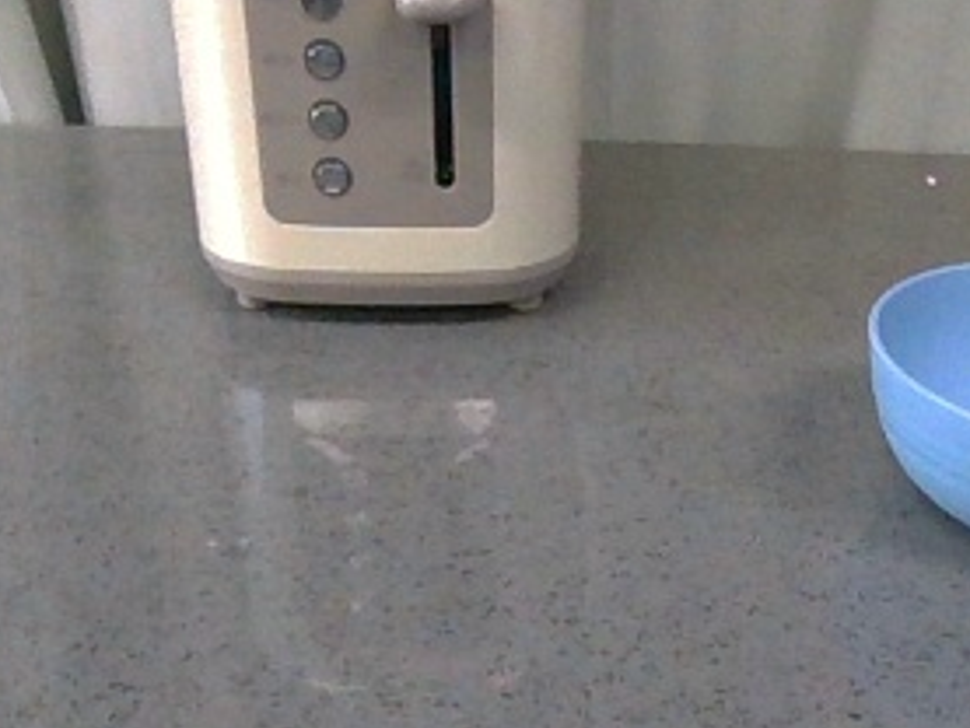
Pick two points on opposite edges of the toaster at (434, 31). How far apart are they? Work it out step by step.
Actual size ≈ 14.5 cm
Edges: (174, 28), (583, 33)
Size in the image = √((583 - 174)² + (33 - 28)²) = 409 px
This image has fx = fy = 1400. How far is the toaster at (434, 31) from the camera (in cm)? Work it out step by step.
Distance from the camera = focal length · actual size / size in the image = 1400 · 14.5 / 409 = 49.6 cm
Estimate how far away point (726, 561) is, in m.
0.418
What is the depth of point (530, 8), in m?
0.488
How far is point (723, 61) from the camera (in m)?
0.759
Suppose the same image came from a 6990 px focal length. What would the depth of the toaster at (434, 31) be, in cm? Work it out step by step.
Distance from the camera = focal length · actual size / size in the image = 6990 · 14.5 / 409 = 247.8 cm
